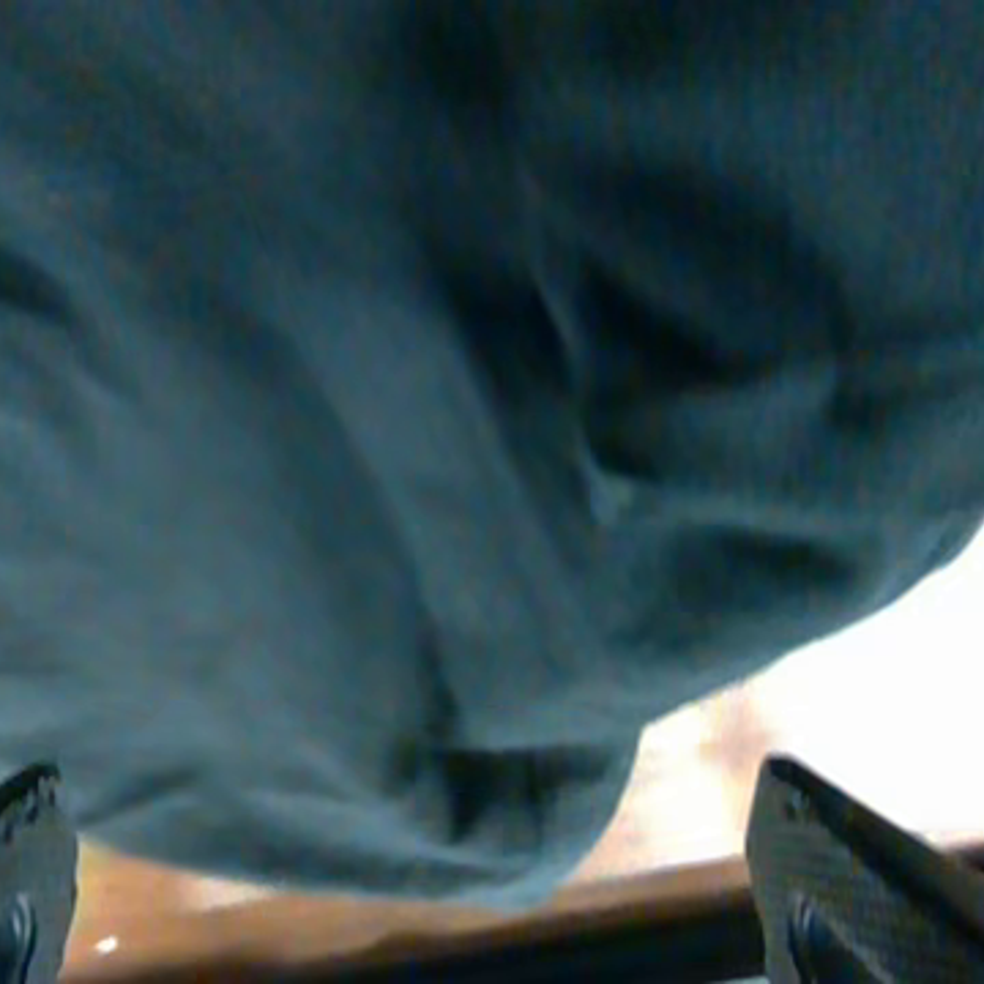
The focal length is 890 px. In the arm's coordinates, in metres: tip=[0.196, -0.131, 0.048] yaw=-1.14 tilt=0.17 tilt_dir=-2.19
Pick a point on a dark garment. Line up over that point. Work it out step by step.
Dark garment: at (266, 394)
Going straight down, the gripper lands at: (383, 507)
Error right in the picture ≈ -0.017 m
Error up in the picture ≈ 0.021 m
Picture right, in the arm's axes = (cos(yaw), sin(yaw)) = (cos(-1.14), sin(-1.14)) = (0.418, -0.909)
Picture up, in the arm's axes = (-sin(yaw), cos(yaw)) = (0.909, 0.418)
Move = error right * picture right + error up * picture up = -0.017 * (0.418, -0.909) + 0.021 * (0.909, 0.418) = (0.012, 0.024) m
Target = tip + move = (0.196, -0.131) + (0.012, 0.024) = (0.208, -0.107) m
Distance to move = sqrt(0.012^2 + 0.024^2) = 0.027 m
Lined up before moving (within 0.02 m)? 0.027 >= 0.02, so no
